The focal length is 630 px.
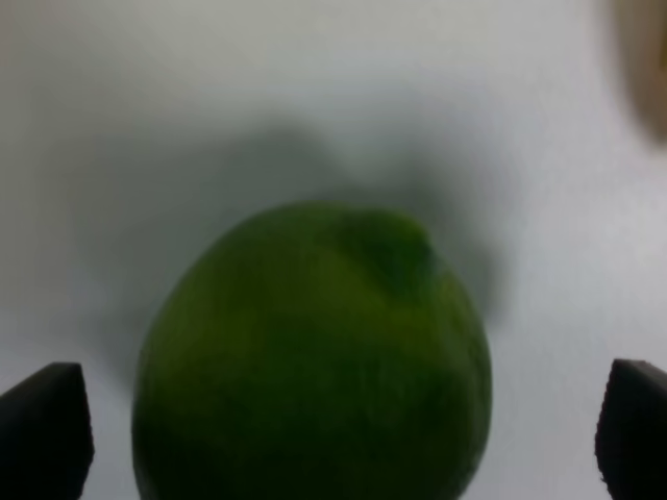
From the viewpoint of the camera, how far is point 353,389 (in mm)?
89

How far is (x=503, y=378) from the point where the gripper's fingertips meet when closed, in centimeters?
4.3

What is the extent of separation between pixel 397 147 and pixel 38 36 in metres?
0.072

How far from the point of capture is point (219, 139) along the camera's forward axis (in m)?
0.127

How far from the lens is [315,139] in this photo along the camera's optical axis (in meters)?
0.127

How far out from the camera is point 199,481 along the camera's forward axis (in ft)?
0.308

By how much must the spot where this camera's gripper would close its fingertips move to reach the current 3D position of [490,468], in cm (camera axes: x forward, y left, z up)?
(3.2, -3.4, -2.1)

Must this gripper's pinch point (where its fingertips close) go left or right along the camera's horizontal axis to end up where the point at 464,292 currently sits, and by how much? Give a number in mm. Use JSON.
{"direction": "right", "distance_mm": 24}

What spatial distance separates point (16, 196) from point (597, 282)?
12.5cm

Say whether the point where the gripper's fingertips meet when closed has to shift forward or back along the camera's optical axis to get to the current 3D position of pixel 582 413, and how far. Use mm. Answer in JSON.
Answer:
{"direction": "forward", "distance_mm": 27}

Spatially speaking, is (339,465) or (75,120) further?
(75,120)

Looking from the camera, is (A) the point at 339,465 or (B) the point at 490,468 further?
(B) the point at 490,468

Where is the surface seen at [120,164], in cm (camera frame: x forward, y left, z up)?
(12.9, 4.3, 1.8)

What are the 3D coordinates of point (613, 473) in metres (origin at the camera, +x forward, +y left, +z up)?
(0.117, -0.052, -0.040)

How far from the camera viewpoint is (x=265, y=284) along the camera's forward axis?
0.093m

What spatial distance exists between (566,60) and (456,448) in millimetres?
76

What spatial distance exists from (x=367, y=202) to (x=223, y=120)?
3.4 cm

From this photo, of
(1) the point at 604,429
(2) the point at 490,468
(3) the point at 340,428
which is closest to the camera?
(3) the point at 340,428

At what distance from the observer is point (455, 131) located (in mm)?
126

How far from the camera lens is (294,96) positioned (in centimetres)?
12.4

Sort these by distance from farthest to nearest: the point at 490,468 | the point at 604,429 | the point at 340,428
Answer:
1. the point at 490,468
2. the point at 604,429
3. the point at 340,428

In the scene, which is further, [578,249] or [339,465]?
[578,249]

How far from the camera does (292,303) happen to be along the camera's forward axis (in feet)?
0.298

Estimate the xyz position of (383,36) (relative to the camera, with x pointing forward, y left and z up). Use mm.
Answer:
(120, -10, 41)

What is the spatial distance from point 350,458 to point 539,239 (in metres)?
0.068

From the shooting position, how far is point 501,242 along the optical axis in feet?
0.438

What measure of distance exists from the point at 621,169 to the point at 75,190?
112 mm
